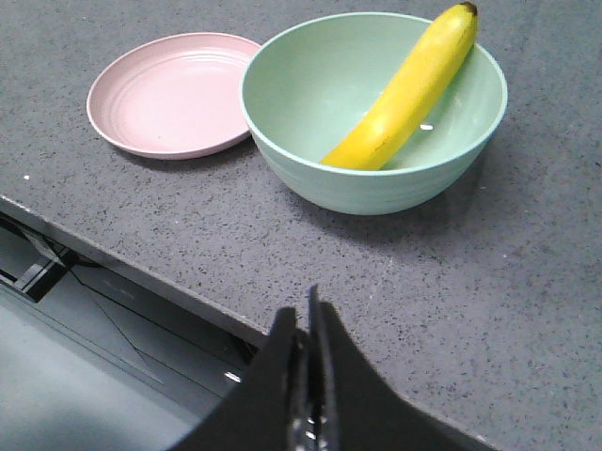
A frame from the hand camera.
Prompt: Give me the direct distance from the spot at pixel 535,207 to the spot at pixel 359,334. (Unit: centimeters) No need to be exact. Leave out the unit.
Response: 19

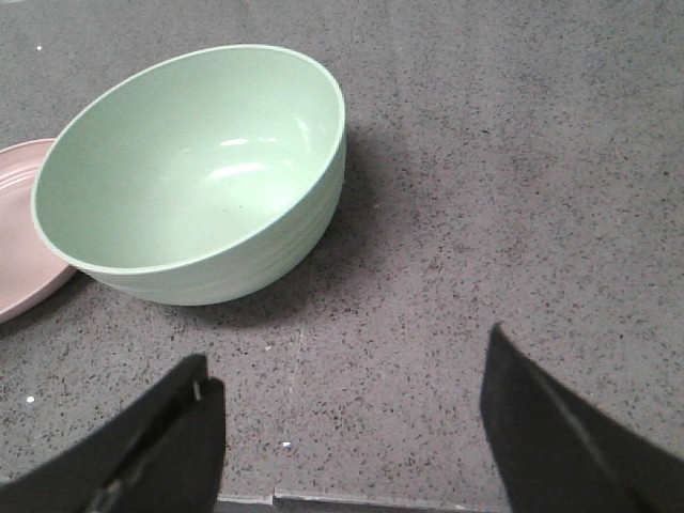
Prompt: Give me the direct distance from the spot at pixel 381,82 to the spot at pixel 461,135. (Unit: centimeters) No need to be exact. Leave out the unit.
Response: 10

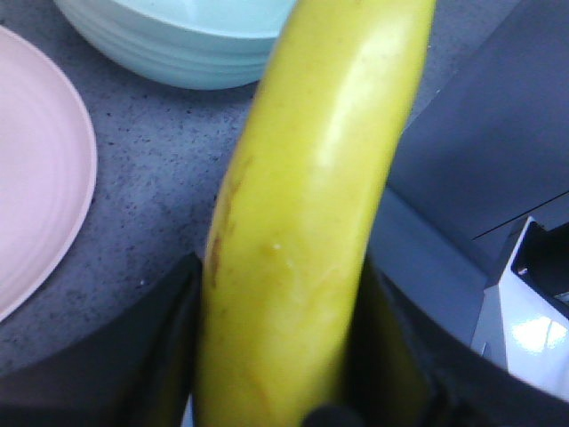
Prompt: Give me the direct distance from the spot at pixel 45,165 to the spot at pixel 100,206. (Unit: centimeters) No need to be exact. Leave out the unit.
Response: 4

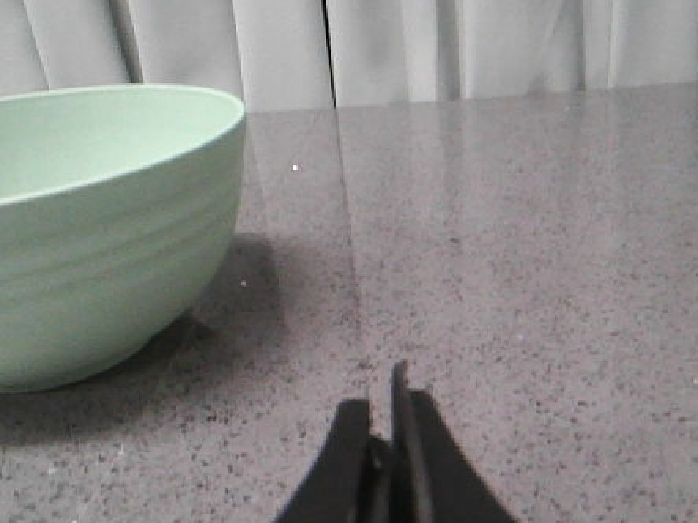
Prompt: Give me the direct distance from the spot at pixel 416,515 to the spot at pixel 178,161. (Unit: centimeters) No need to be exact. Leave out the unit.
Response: 21

